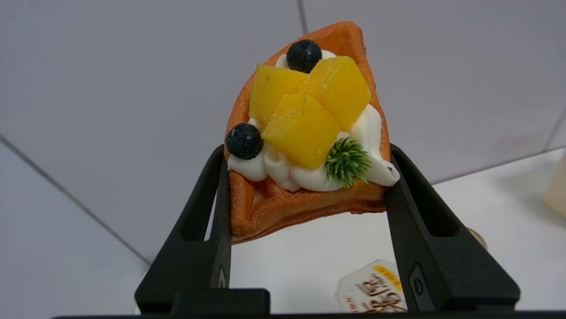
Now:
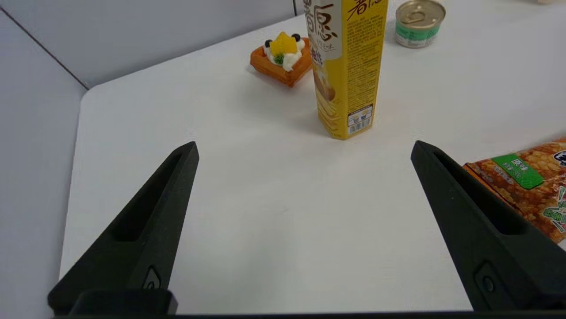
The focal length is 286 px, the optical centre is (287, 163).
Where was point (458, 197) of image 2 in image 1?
on the gripper
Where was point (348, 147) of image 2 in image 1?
out of view
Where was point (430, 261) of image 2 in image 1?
out of view
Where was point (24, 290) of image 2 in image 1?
out of view
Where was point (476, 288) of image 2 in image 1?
on the gripper
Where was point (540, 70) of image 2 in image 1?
out of view
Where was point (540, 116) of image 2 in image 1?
out of view
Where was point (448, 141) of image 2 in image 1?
out of view
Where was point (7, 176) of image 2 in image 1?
out of view
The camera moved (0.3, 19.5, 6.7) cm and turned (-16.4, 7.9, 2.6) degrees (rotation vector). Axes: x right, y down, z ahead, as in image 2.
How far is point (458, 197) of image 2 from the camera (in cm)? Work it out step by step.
Match in image 1: it moves with the camera, so can't triangulate
Depth by eye ≈ 8.9 cm
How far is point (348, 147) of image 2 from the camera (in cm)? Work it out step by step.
Match in image 1: out of view, so can't triangulate
Depth by eye ≈ 36.0 cm
